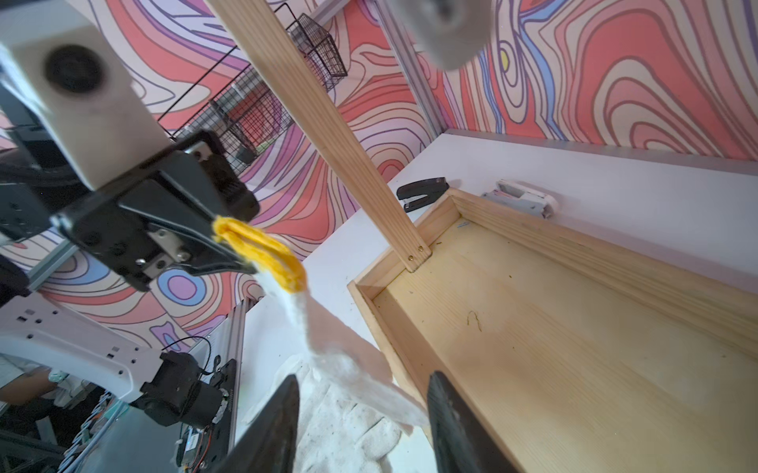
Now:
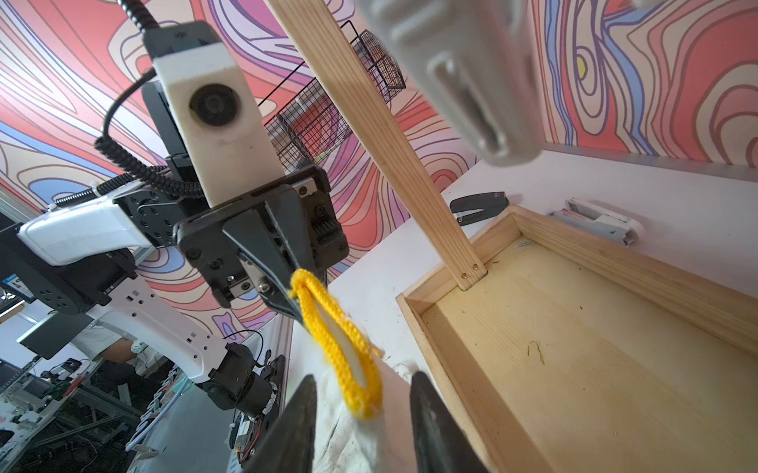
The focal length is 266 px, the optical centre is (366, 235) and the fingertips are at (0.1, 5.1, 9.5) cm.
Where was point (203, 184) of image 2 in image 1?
[76, 163]
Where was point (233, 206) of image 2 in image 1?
[123, 182]
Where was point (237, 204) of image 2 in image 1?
[126, 180]
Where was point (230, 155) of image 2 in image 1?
[104, 125]
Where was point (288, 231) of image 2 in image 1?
[195, 191]
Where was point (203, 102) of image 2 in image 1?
[59, 66]
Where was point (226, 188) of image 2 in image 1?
[108, 164]
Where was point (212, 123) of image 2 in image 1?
[74, 89]
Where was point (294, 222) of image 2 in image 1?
[199, 184]
